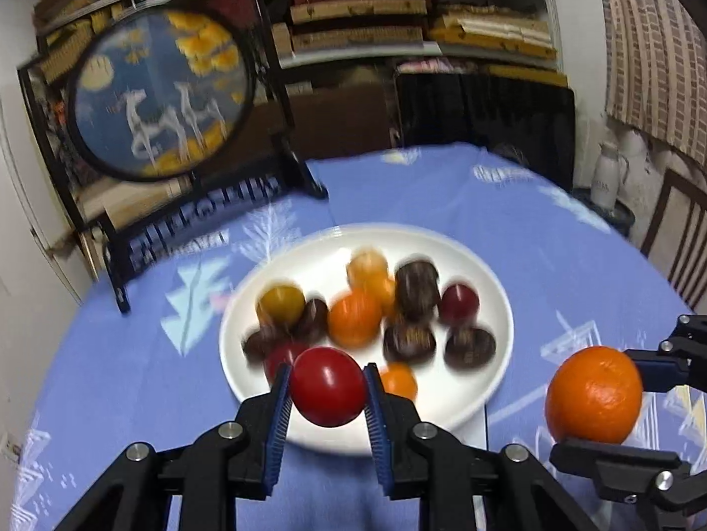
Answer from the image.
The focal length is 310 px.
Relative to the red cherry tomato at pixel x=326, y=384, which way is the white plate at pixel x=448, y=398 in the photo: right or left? Right.
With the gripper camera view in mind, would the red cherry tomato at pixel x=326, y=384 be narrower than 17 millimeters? Nope.
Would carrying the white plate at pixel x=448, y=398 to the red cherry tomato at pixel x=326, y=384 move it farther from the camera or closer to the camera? Closer.
